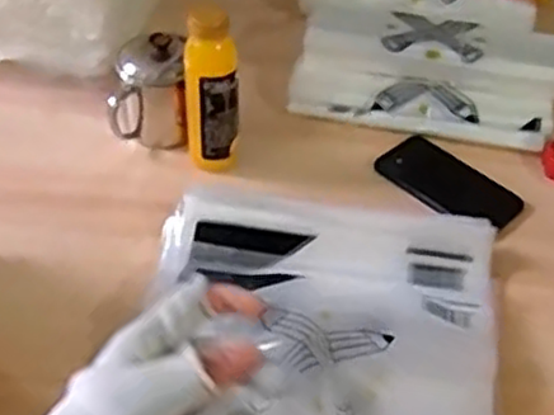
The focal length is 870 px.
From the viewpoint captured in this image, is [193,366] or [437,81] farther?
[437,81]

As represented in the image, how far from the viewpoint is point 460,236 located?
80.5cm

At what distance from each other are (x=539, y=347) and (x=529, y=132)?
0.259 meters

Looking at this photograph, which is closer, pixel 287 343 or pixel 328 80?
pixel 287 343

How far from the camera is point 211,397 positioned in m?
0.439

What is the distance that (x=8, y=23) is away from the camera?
3.139 ft

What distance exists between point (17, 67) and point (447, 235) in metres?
0.523

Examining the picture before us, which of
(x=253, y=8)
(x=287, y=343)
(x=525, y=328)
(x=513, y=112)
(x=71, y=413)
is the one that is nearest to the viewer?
(x=71, y=413)

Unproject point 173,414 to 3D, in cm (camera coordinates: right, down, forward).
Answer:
(-5.0, 10.0, 42.9)

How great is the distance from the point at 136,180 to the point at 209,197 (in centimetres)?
14.1

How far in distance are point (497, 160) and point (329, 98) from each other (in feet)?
0.635

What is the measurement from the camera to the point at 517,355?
2.457ft

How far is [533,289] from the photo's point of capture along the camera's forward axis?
2.592ft

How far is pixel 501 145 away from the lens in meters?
0.912

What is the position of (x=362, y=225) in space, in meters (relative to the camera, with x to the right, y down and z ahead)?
(0.082, 0.017, 0.828)

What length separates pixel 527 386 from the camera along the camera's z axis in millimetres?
729

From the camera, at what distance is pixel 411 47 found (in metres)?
0.927

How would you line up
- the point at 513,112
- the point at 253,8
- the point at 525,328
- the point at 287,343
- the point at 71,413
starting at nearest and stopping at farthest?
1. the point at 71,413
2. the point at 287,343
3. the point at 525,328
4. the point at 513,112
5. the point at 253,8

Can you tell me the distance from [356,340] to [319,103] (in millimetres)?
364

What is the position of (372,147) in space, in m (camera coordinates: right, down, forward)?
(0.103, -0.064, 0.923)

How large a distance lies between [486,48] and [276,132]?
0.252 meters

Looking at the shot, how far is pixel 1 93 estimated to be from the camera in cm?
101.6
